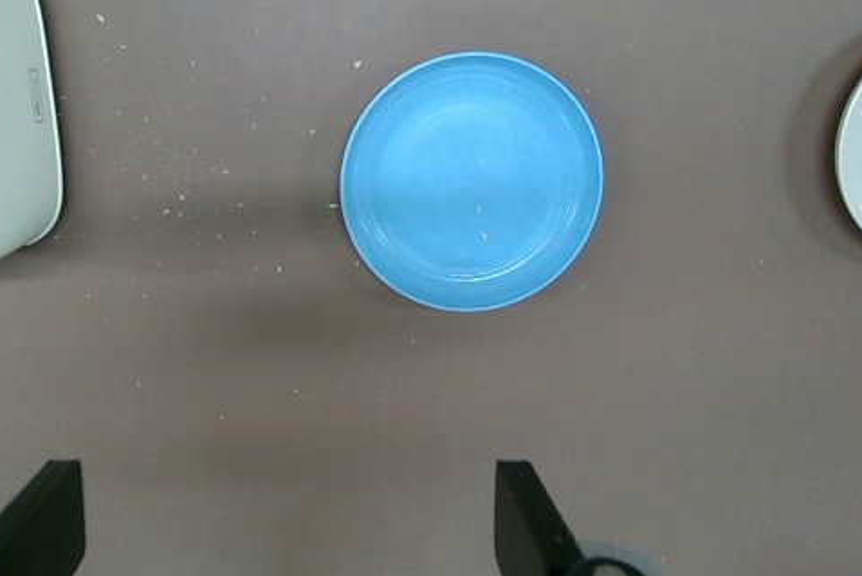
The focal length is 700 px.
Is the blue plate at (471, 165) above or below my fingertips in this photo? above
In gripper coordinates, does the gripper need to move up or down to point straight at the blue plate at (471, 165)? up
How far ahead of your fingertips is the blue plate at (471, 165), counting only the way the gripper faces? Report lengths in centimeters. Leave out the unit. 38.4
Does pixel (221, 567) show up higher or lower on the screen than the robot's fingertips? lower
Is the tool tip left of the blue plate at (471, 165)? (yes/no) yes
